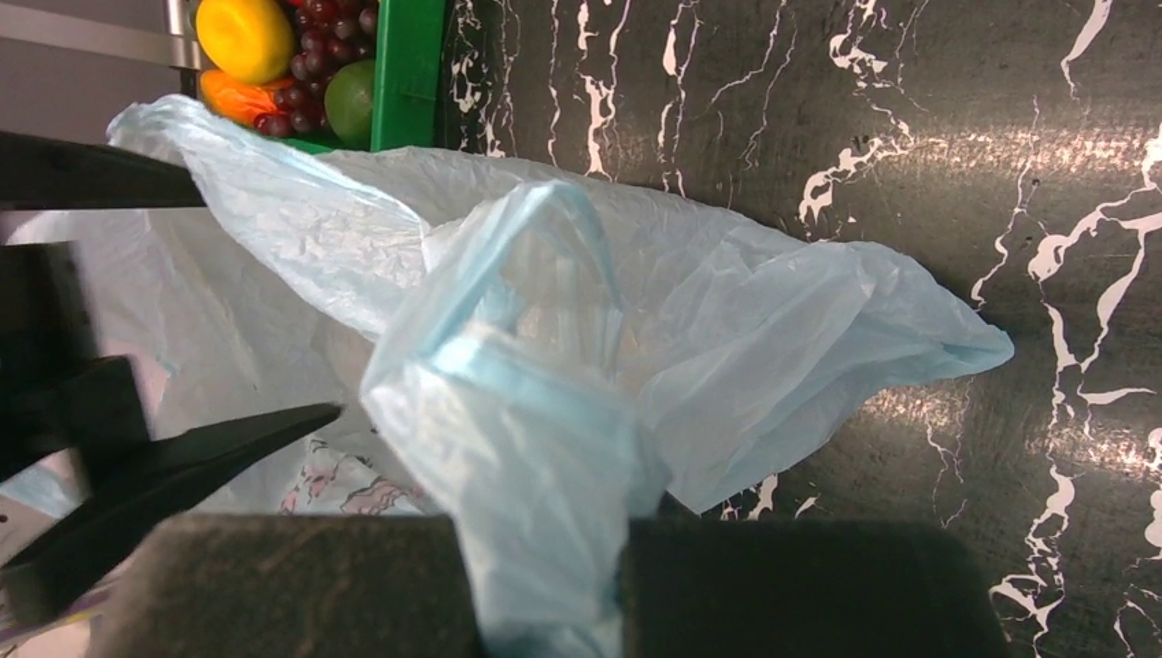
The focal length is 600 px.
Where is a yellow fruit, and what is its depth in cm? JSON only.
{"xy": [244, 26], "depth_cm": 47.3}
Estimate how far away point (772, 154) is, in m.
0.329
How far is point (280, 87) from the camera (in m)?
0.515
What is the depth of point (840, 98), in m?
0.303
